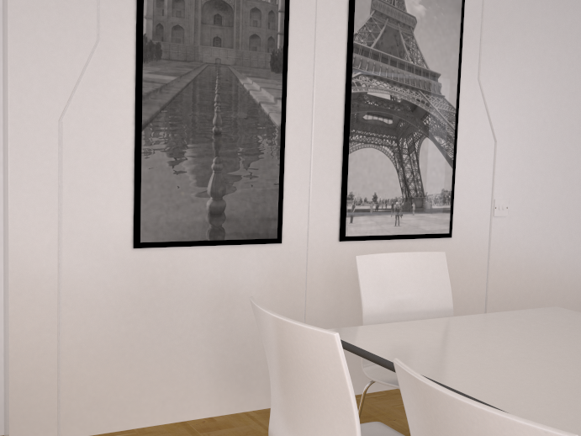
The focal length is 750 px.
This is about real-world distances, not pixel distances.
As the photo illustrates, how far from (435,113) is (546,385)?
241 centimetres

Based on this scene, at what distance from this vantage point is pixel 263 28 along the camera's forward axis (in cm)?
369

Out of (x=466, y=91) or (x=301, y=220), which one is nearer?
(x=301, y=220)

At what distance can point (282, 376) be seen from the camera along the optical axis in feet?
6.86

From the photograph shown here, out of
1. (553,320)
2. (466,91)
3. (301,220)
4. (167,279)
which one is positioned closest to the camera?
(553,320)

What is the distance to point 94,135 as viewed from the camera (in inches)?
132

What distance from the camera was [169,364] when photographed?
3636 mm

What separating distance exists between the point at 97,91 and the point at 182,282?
3.22ft

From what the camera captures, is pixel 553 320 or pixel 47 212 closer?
pixel 553 320

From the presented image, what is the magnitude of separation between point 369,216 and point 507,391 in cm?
213

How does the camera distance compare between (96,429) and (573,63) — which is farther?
(573,63)

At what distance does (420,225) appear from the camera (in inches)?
168

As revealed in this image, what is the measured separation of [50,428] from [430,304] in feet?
5.91

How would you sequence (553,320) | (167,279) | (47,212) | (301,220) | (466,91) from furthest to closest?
(466,91)
(301,220)
(167,279)
(47,212)
(553,320)

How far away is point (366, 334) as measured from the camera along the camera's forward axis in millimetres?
2619

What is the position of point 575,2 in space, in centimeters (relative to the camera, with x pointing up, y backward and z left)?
(136, -473, -180)

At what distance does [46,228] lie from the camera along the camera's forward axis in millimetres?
3295

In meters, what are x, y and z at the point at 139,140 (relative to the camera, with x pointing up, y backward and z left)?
(0.36, -3.45, 0.70)

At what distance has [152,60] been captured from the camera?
3.44 m

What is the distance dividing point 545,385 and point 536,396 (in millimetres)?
108

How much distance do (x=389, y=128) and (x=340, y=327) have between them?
113cm

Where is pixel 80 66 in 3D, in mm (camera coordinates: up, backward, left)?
(667, -3300, 929)

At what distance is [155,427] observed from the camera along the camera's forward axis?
142 inches
